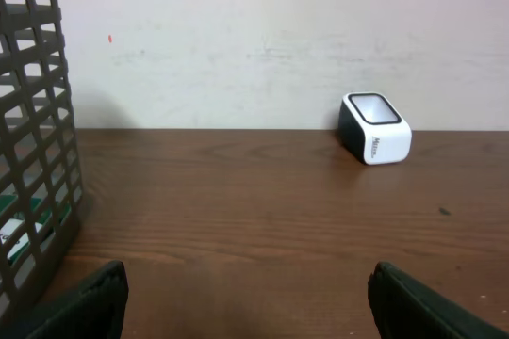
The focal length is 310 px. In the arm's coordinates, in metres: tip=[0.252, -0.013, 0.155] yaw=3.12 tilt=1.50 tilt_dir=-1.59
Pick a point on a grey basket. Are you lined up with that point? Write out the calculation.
Grey basket: at (10, 154)
Going straight down, the gripper lands: below the image
Gap right in the image: about -0.166 m
Gap up in the image: about 0.122 m
Image right, in the arm's axes = (cos(yaw), sin(yaw)) = (cos(3.12), sin(3.12)) = (-1.000, 0.022)
Image up, in the arm's axes = (-sin(yaw), cos(yaw)) = (-0.022, -1.000)
Move = gap right * image right + gap up * image up = -0.166 * (-1.000, 0.022) + 0.122 * (-0.022, -1.000) = (0.163, -0.126) m
Goal = tip + move = (0.252, -0.013) + (0.163, -0.126) = (0.415, -0.139) m
Length of the move = sqrt(0.163^2 + (-0.126)^2) = 0.206 m
Lined up (within 0.02 m)? 0.206 >= 0.02, so no
